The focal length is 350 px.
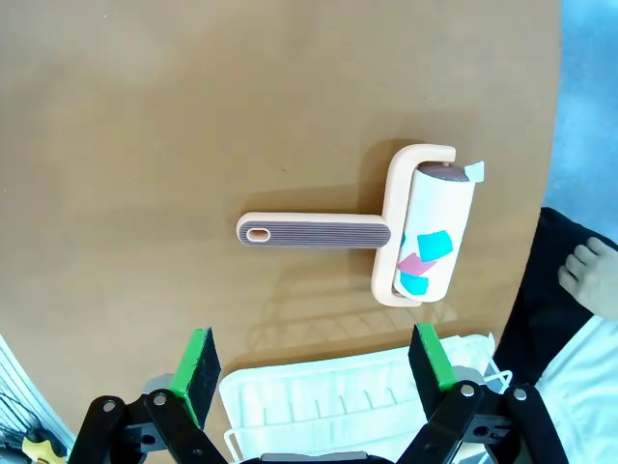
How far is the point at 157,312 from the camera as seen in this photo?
11.27 inches

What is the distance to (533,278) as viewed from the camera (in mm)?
541

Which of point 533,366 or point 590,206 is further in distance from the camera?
point 590,206

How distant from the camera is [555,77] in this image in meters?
0.24

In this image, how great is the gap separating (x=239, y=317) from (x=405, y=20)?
27.3cm

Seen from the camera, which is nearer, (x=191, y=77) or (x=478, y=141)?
(x=191, y=77)

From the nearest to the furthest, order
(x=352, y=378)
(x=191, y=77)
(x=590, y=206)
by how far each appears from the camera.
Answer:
(x=191, y=77), (x=352, y=378), (x=590, y=206)

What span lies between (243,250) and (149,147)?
0.349 feet

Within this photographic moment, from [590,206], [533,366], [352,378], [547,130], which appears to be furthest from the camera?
[590,206]

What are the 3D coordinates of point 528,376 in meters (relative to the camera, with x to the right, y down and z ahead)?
(0.386, 0.244, 0.497)

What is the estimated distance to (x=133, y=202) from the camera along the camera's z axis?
238mm

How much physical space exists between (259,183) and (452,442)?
208 millimetres

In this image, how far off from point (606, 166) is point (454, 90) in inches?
67.04

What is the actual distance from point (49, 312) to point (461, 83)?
0.42 metres

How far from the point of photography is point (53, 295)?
263mm

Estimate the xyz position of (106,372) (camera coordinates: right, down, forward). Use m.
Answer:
(-0.215, 0.144, 0.312)

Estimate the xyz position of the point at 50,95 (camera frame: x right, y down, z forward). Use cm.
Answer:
(-18.6, -10.2, 18.9)

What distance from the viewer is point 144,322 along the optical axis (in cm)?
28.9

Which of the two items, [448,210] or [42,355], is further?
[42,355]

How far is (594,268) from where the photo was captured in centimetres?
35.6

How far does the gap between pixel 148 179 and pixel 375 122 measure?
0.17m

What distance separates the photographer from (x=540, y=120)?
256mm

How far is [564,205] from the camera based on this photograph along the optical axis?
4.247ft
